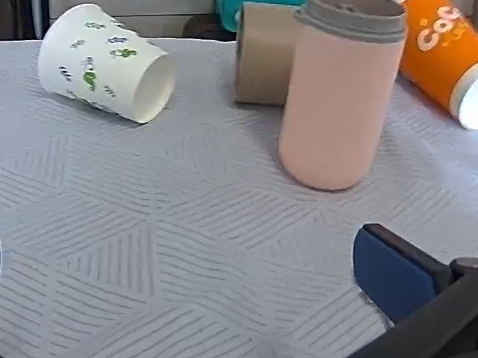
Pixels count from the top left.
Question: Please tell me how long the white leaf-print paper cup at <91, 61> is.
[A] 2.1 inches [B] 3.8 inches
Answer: [B]

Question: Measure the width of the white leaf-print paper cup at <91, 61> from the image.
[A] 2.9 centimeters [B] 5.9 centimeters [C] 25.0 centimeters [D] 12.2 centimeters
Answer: [B]

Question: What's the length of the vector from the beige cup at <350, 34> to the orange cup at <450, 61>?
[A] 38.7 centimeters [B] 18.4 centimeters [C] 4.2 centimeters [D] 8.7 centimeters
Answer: [B]

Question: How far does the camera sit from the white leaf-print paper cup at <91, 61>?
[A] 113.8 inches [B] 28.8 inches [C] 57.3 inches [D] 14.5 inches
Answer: [D]

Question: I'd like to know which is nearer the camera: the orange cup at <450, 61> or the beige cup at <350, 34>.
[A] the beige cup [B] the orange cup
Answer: [A]

